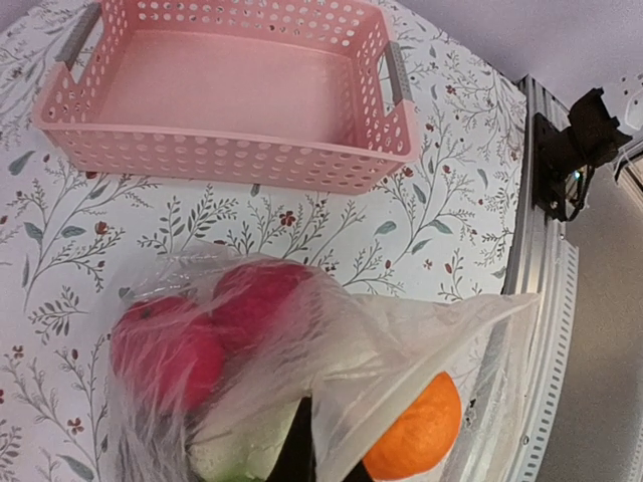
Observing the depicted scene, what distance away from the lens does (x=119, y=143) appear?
0.681ft

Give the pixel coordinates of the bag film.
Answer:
[402,351]

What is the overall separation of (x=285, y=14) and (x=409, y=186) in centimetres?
23.0

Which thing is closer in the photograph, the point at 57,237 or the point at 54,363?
the point at 54,363

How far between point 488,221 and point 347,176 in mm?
198

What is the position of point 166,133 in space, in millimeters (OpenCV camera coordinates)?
(-98, -67, 200)

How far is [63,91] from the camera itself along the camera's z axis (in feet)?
0.645

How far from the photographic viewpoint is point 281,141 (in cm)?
22.4

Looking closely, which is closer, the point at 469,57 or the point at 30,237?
the point at 30,237

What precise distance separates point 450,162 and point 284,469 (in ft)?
1.246

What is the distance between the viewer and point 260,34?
34.0 centimetres

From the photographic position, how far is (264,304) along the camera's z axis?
0.671 feet

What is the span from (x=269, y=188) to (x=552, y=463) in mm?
464

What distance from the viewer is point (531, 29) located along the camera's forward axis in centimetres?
45.5

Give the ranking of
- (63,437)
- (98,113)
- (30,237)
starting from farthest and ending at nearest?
(98,113) > (30,237) > (63,437)

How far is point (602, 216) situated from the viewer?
46.8cm

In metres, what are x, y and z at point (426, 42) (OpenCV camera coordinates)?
(0.166, -0.297, 0.450)

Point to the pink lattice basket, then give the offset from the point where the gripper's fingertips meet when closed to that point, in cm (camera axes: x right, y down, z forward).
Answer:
(231, 151), offset (-6.2, -11.2, 13.9)

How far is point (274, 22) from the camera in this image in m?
0.325
